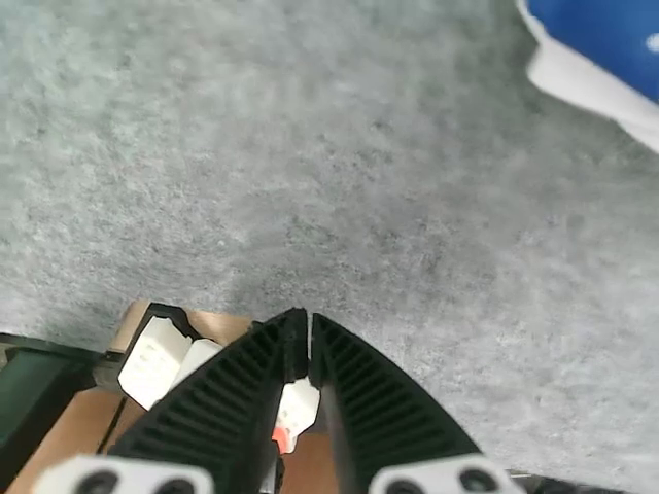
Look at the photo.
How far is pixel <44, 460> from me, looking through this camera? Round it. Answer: approximately 28cm
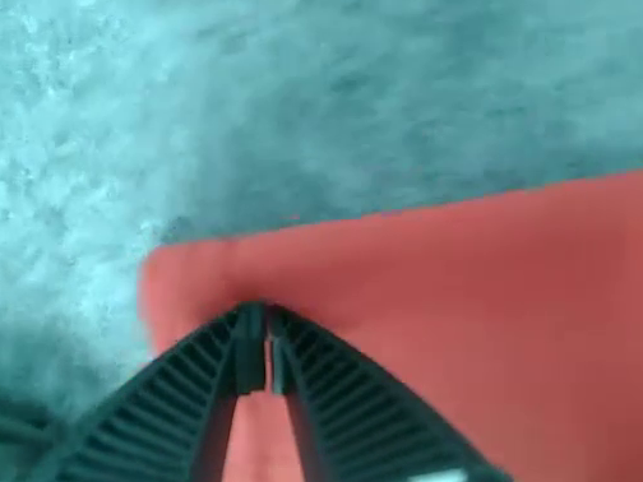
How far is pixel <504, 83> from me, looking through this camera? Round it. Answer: approximately 12cm
